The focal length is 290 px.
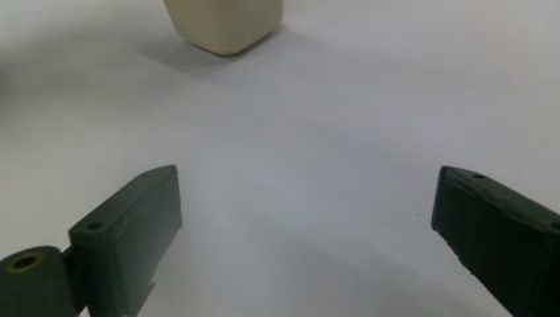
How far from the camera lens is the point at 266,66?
0.743 feet

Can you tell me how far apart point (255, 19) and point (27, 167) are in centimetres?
18.9

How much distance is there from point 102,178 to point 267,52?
0.16 m

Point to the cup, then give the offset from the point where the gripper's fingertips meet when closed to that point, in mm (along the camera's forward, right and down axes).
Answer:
[226,24], offset (101, -48, -106)

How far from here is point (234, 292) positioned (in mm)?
123

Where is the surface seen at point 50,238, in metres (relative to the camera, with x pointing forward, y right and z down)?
(0.149, -0.120, 0.042)

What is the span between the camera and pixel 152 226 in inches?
2.99

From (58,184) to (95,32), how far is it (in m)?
0.21

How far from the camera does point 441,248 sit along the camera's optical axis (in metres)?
0.12

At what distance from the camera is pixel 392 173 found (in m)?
0.15

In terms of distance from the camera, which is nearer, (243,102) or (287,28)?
(243,102)

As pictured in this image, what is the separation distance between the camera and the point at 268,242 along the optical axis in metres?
0.14

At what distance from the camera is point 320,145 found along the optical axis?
0.556 feet

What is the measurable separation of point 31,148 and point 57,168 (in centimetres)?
3.5

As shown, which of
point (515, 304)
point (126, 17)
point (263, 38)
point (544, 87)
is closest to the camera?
point (515, 304)

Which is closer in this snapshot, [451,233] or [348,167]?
[451,233]

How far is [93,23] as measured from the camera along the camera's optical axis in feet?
1.04

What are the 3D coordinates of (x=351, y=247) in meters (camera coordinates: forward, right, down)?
(0.130, 0.033, 0.041)
